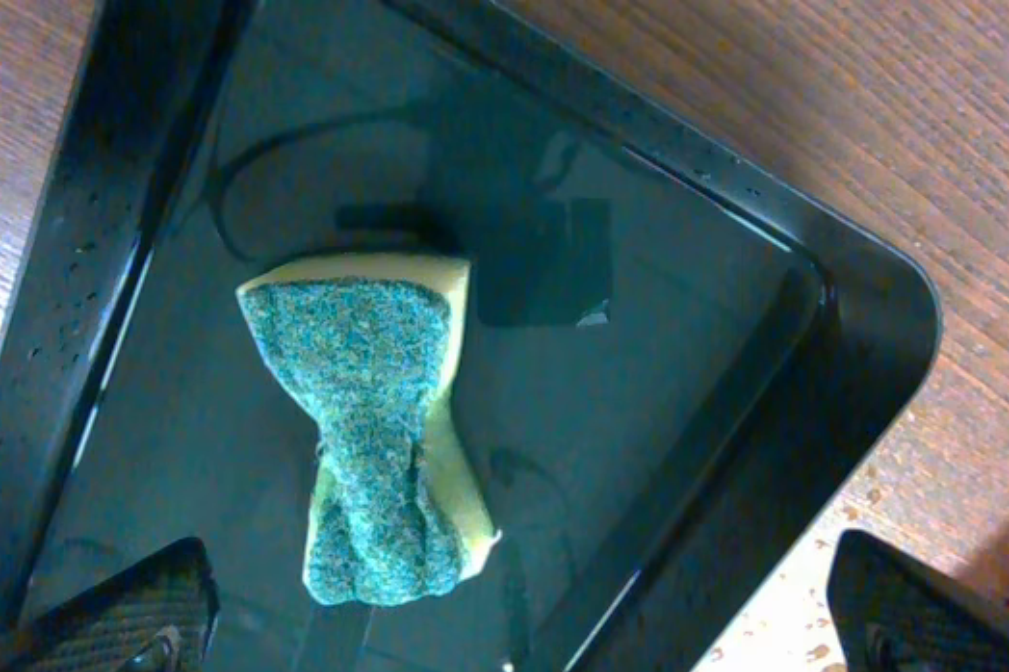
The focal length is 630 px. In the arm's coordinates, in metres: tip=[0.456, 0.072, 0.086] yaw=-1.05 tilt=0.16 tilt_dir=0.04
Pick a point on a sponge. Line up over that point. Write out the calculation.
Sponge: at (357, 314)
Where the gripper would land: (502, 364)
Gap right in the picture ~ -0.035 m
Gap up in the picture ~ 0.024 m
Picture right, in the arm's axes = (cos(yaw), sin(yaw)) = (cos(-1.05), sin(-1.05)) = (0.498, -0.867)
Picture up, in the arm's axes = (-sin(yaw), cos(yaw)) = (0.867, 0.498)
Move = gap right * picture right + gap up * picture up = -0.035 * (0.498, -0.867) + 0.024 * (0.867, 0.498) = (0.003, 0.042) m
New position = tip + move = (0.456, 0.072) + (0.003, 0.042) = (0.459, 0.114) m
Length of the move = sqrt(0.003**2 + 0.042**2) = 0.042 m
Lined up before the move (within 0.02 m)? 0.042 >= 0.02, so no
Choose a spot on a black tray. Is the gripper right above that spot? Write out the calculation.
Black tray: at (703, 328)
Where the gripper would land: (502, 364)
Gap right in the picture ~ 0.059 m
Gap up in the picture ~ 0.011 m
Picture right, in the arm's axes = (cos(yaw), sin(yaw)) = (cos(-1.05), sin(-1.05)) = (0.498, -0.867)
Picture up, in the arm's axes = (-sin(yaw), cos(yaw)) = (0.867, 0.498)
Move = gap right * picture right + gap up * picture up = 0.059 * (0.498, -0.867) + 0.011 * (0.867, 0.498) = (0.039, -0.046) m
New position = tip + move = (0.456, 0.072) + (0.039, -0.046) = (0.495, 0.026) m
Length of the move = sqrt(0.039**2 + (-0.046)**2) = 0.060 m
Lined up (within 0.02 m)? 0.060 >= 0.02, so no
